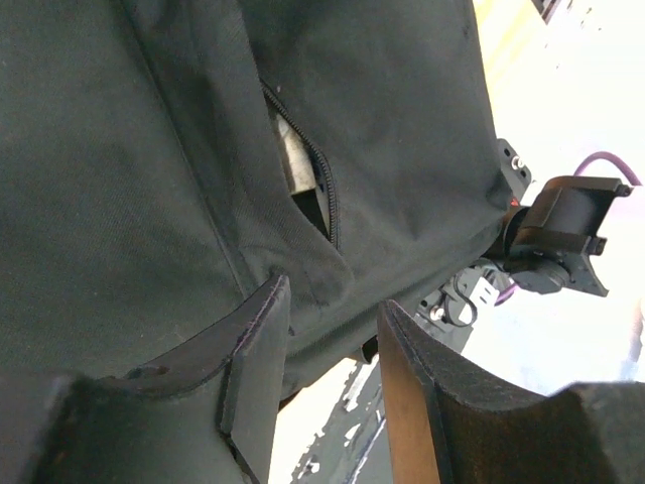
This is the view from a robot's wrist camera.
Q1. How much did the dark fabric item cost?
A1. The photo can't show what the dark fabric item cost.

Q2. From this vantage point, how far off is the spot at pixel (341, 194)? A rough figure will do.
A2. 22 centimetres

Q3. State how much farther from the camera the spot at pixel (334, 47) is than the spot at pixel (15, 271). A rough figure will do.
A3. 6 centimetres

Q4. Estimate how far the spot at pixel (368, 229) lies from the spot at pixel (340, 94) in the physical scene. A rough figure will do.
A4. 8 centimetres

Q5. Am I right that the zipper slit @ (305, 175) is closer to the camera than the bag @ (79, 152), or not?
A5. No

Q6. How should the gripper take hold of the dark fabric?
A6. Pinch a loose fold of the cloth gently between the fingers, keeping clear of the zipper teeth so they don't snag.

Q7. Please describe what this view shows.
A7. A large piece of dark fabric, which looks like a bag or garment, fills much of the view, and a partly open zipper shows something pale inside. Two dark gripper fingers reach in from the bottom edge. To the right, a black mechanical part with a purple cable sits against a bright, washed-out background.

